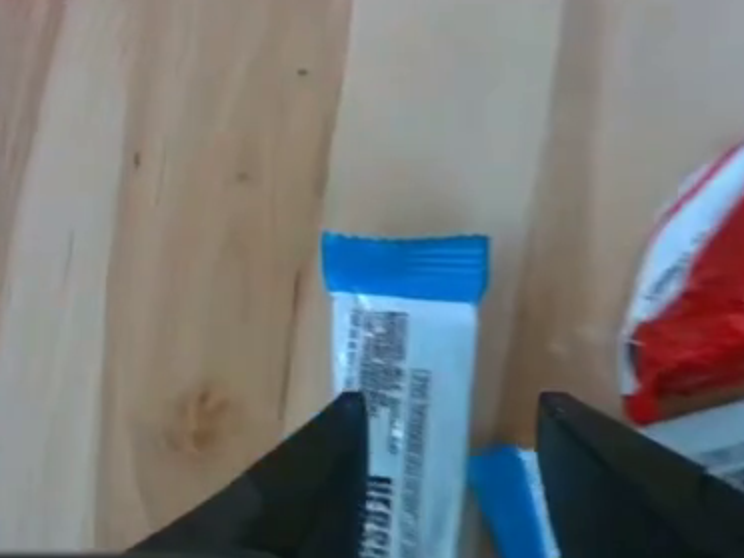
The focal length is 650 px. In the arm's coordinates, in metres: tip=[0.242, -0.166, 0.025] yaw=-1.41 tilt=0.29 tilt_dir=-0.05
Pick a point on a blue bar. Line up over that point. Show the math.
Blue bar: pixel (401, 449)
Going straight down, the gripper lands at: (441, 395)
Error right in the image: about -0.008 m
Error up in the image: about -0.011 m
Image right, in the arm's axes = (cos(yaw), sin(yaw)) = (cos(-1.41), sin(-1.41)) = (0.160, -0.987)
Image up, in the arm's axes = (-sin(yaw), cos(yaw)) = (0.987, 0.160)
Move = error right * image right + error up * image up = -0.008 * (0.160, -0.987) + (-0.011) * (0.987, 0.160) = (-0.012, 0.006) m
Goal = tip + move = (0.242, -0.166) + (-0.012, 0.006) = (0.230, -0.160) m
Length of the move = sqrt((-0.012)^2 + 0.006^2) = 0.013 m
Already lined up (within 0.02 m)? 0.013 < 0.02, so yes
